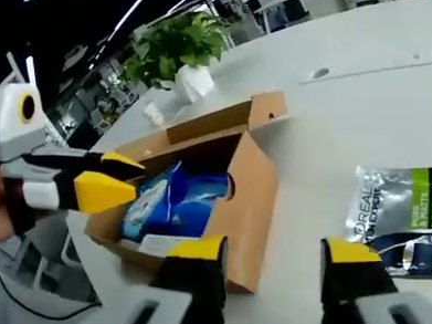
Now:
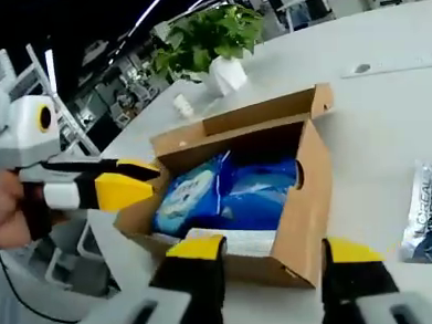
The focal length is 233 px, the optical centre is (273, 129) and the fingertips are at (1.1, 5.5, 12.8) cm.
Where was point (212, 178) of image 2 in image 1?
[165, 187]
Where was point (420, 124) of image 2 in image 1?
[370, 130]
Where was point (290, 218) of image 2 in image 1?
[216, 227]
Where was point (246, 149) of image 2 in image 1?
[197, 159]
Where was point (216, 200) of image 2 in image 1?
[166, 208]
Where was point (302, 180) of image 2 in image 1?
[233, 192]
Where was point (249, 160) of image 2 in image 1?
[199, 170]
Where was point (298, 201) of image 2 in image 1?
[227, 212]
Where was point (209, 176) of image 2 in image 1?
[164, 185]
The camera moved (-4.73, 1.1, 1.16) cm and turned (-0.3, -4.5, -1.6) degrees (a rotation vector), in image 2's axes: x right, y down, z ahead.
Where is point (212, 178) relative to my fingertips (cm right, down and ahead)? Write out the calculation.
Same point in image 1: (165, 187)
Lens distortion: too large to triangulate
Depth ≈ 28.8 cm
Right of the camera ≈ -7.7 cm
Down from the camera ≈ 6.3 cm
Offset = (right, down, depth) − fingertips = (-7.7, 6.3, 28.8) − (1.1, 5.5, 12.8) = (-8.8, 0.8, 16.0) cm
Between the fingers? no
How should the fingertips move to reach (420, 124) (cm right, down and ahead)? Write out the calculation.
Same point in image 1: (370, 130)
Lens distortion: too large to triangulate
Depth ≈ 27.5 cm
Right of the camera ≈ 20.3 cm
Down from the camera ≈ -0.7 cm
Offset = (right, down, depth) − fingertips = (20.3, -0.7, 27.5) − (1.1, 5.5, 12.8) = (19.2, -6.2, 14.7) cm
Between the fingers? no
